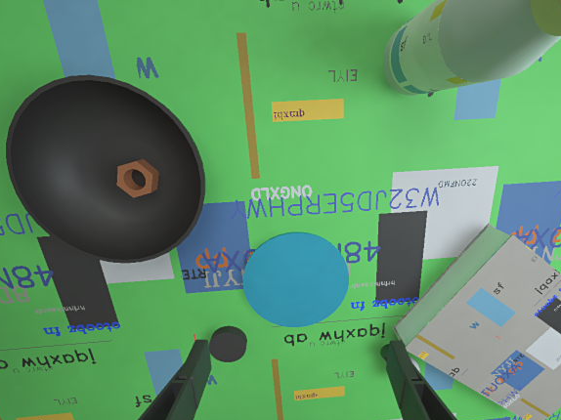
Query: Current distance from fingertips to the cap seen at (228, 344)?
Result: Approx. 16.7 cm
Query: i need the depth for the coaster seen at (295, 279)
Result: Approx. 29.6 cm
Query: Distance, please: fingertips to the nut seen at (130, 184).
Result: Approx. 19.2 cm
